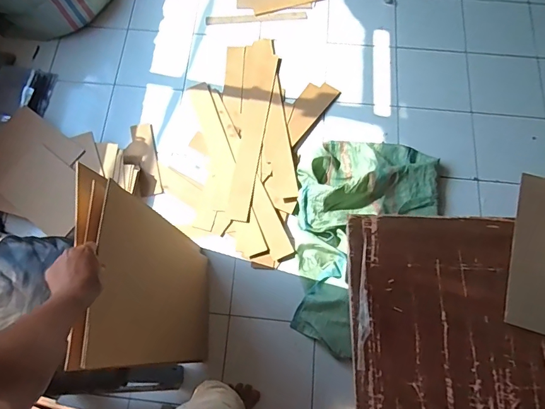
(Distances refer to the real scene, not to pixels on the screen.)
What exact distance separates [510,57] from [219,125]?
1398 millimetres

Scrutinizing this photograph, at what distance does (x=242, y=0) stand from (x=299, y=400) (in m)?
1.771

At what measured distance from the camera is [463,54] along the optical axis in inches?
78.47

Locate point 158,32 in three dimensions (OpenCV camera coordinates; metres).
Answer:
(-0.543, -0.814, 1.900)

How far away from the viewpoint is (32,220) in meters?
1.546

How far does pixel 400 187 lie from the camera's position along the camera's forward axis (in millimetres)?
1659

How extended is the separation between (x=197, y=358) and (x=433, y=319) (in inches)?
39.76

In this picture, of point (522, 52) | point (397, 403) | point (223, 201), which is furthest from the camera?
point (522, 52)

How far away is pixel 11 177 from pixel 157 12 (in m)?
1.028

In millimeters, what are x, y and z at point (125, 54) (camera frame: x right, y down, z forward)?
(-672, -686, 1826)

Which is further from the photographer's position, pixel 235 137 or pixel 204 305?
pixel 235 137

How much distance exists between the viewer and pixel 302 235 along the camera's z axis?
5.074ft

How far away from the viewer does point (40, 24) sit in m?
1.787

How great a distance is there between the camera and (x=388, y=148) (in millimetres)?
1739

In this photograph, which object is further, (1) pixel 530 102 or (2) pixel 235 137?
(1) pixel 530 102

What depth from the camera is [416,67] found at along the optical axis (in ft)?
6.359

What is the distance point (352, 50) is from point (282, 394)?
1488 mm

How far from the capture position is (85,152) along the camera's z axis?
1555 mm

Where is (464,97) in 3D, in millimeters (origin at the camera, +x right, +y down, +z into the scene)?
(850, -477, 1909)

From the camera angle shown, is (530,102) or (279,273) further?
(530,102)

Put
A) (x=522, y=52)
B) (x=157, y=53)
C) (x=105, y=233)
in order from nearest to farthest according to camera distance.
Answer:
1. (x=105, y=233)
2. (x=157, y=53)
3. (x=522, y=52)

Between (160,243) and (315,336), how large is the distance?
62.5cm

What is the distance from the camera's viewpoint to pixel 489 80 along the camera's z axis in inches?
76.72
